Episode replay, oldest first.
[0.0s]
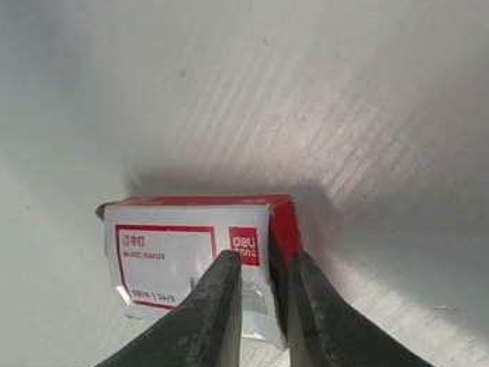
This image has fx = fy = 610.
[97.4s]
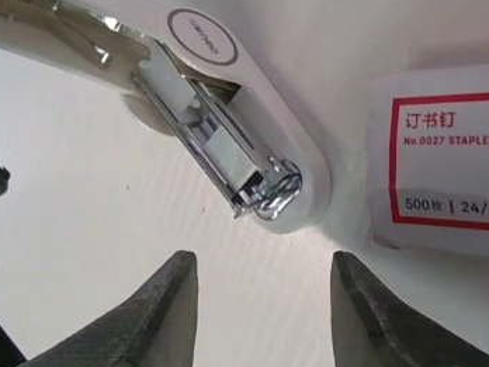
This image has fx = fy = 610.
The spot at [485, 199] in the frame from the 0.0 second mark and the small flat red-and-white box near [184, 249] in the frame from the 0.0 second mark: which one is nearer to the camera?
The spot at [485, 199] in the frame from the 0.0 second mark.
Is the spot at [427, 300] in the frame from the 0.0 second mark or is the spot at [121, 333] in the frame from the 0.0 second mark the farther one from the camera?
The spot at [121, 333] in the frame from the 0.0 second mark.
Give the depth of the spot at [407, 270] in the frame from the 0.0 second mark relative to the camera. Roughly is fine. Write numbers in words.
Fourteen centimetres.
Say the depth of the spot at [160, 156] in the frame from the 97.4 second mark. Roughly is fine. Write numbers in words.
Twenty centimetres.
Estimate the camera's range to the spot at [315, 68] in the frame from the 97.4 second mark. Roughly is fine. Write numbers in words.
Fifteen centimetres.
